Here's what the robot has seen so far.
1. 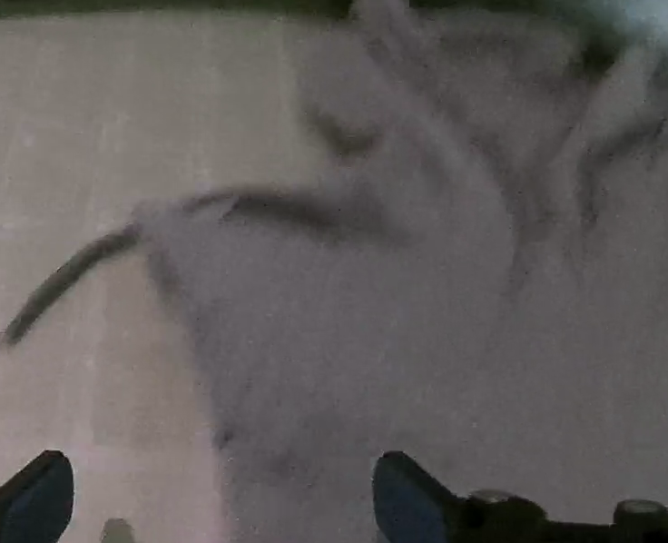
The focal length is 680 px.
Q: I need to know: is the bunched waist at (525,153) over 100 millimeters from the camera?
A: yes
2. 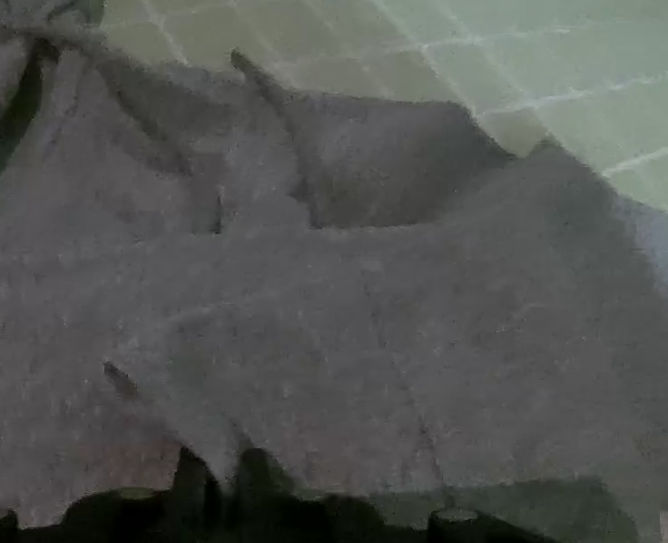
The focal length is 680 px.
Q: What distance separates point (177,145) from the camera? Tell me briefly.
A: From the lens, point (177,145) is about 209 millimeters away.
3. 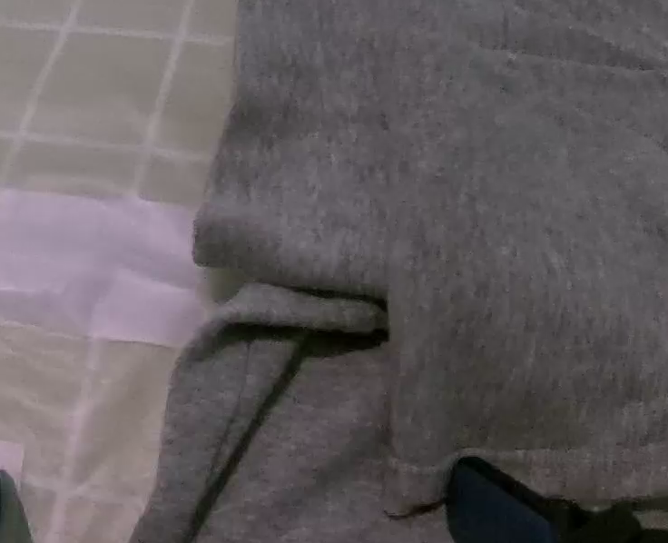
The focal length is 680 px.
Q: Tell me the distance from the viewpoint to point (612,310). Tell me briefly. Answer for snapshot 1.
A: Point (612,310) lies at roughly 251 millimeters from the camera.
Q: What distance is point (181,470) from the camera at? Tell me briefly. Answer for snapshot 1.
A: From where the picture was taken, point (181,470) is about 188 millimeters away.
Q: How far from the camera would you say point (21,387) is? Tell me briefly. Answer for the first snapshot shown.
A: Measured from the camera, point (21,387) is 192 millimeters away.
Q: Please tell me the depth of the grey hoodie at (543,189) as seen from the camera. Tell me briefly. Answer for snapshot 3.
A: The range from the camera to the grey hoodie at (543,189) is 160 millimeters.
